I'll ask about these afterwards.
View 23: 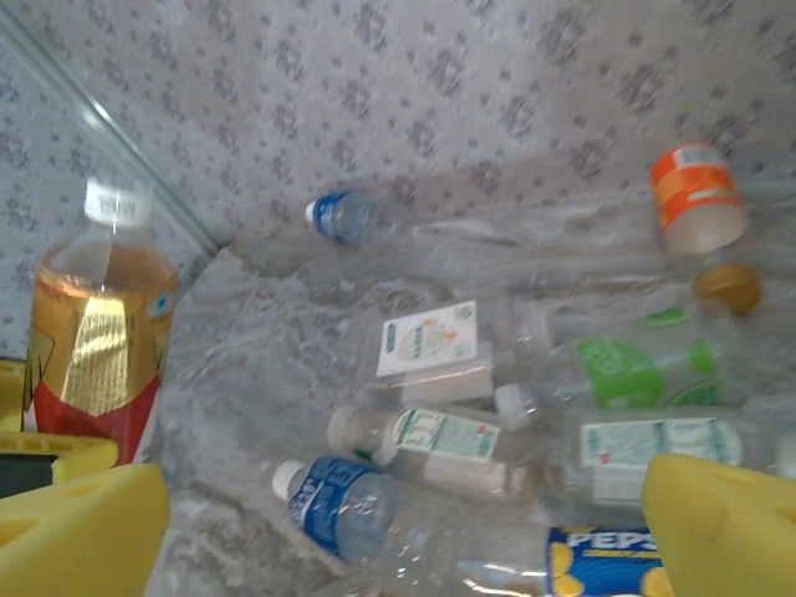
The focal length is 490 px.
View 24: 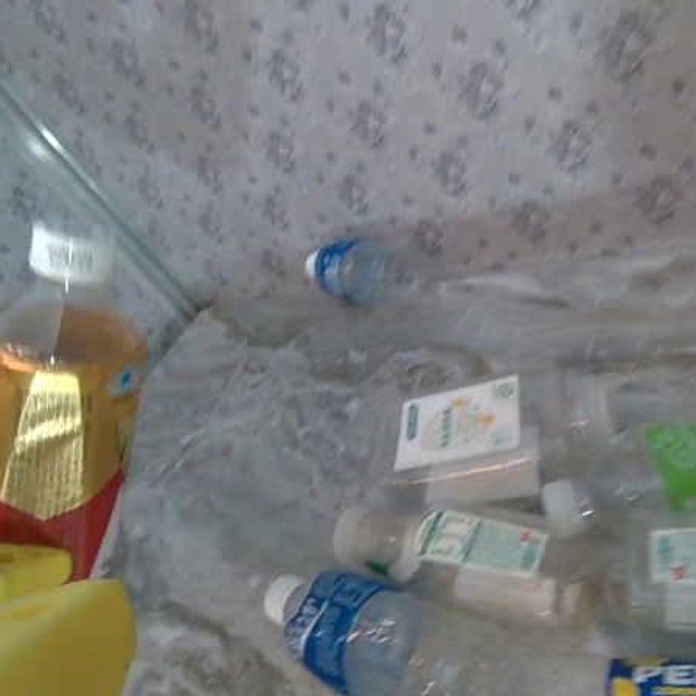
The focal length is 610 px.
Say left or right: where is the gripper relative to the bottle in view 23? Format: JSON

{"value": "right"}

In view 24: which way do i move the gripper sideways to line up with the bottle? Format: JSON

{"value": "left"}

